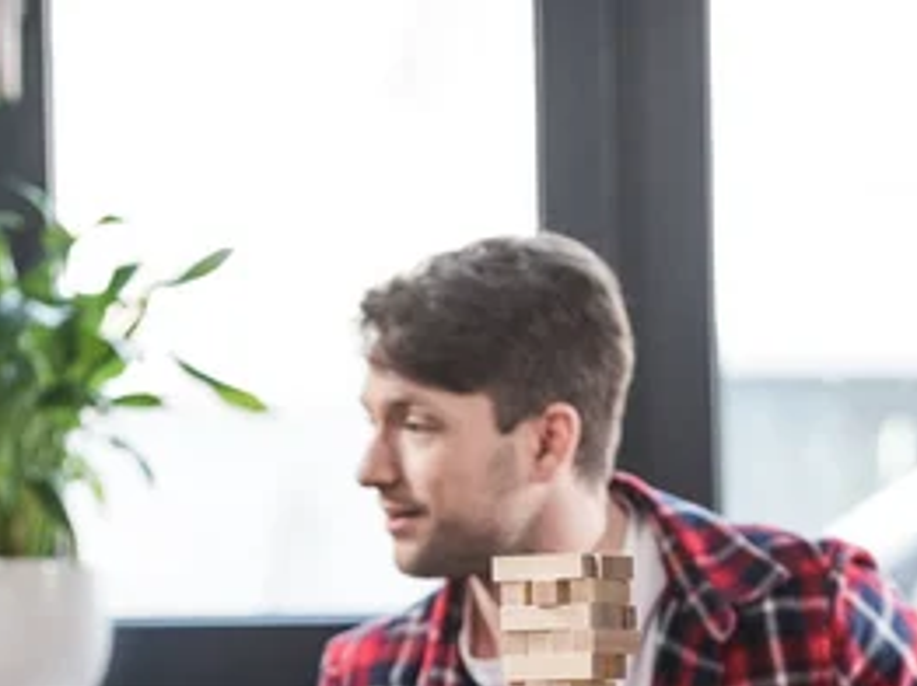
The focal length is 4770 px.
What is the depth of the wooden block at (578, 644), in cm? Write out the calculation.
Endpoints: (500, 642), (639, 642)
True size ≈ 8.1 cm
Size in pixels = 639 - 500 = 139 px
Distance = focal length × true size / size in pixels = 4770 × 8.1 / 139 = 278.0 cm
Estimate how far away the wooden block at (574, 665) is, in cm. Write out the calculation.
Endpoints: (501, 667), (630, 666)
True size ≈ 7.4 cm
Size in pixels = √((630 - 501)² + (667 - 666)²) = 129 px
Distance = focal length × true size / size in pixels = 4770 × 7.4 / 129 = 273.6 cm
